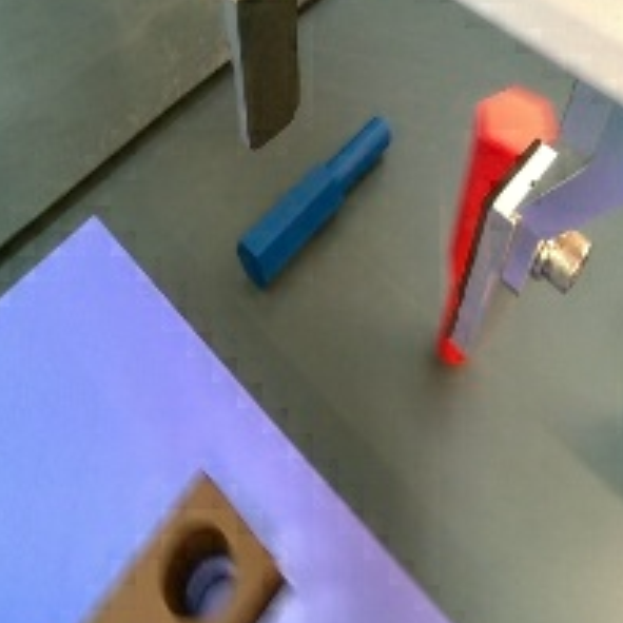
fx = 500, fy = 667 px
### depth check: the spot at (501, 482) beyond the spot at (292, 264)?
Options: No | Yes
No

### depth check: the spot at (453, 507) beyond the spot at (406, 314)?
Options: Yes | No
No

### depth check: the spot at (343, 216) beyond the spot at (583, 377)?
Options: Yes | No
Yes

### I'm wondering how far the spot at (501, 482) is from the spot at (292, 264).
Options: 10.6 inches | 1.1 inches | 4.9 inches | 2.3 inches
4.9 inches

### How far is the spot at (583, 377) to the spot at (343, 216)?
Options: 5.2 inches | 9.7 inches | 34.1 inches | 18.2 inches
5.2 inches

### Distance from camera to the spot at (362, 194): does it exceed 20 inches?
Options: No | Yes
No

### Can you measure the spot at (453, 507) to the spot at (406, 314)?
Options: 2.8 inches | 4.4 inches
2.8 inches

